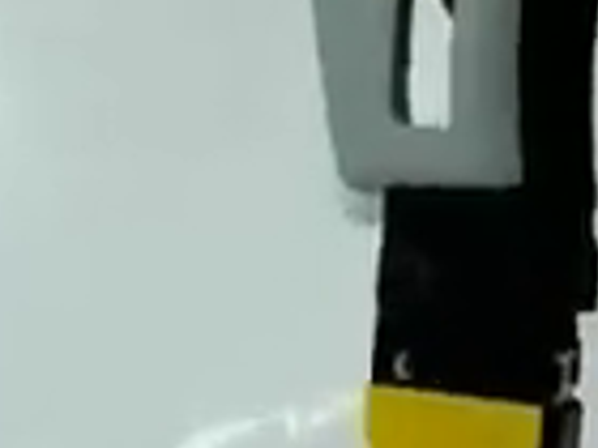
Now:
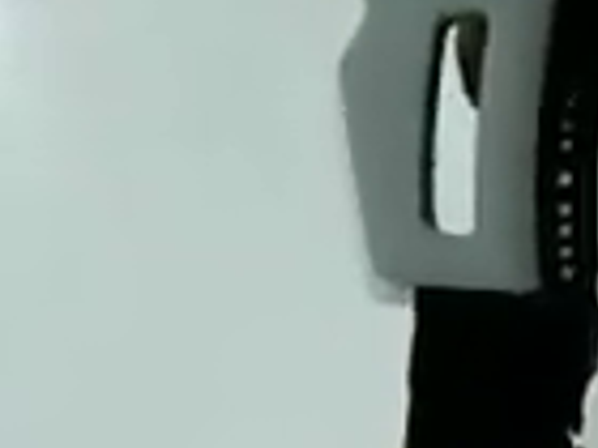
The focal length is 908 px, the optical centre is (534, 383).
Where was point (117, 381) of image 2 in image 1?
[97, 362]
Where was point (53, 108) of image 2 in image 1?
[28, 96]
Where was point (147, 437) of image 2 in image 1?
[129, 417]
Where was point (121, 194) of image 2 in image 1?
[99, 177]
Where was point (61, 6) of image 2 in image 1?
out of view
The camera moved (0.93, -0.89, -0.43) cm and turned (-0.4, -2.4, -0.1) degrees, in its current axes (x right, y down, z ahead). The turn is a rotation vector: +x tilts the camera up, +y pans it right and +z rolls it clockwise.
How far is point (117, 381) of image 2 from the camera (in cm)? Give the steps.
In image 1: (97, 362)
Lens distortion: too large to triangulate
Depth by eye ≈ 29.8 cm
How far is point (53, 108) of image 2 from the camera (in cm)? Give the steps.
In image 1: (28, 96)
Lens distortion: too large to triangulate
Depth by eye ≈ 47.6 cm
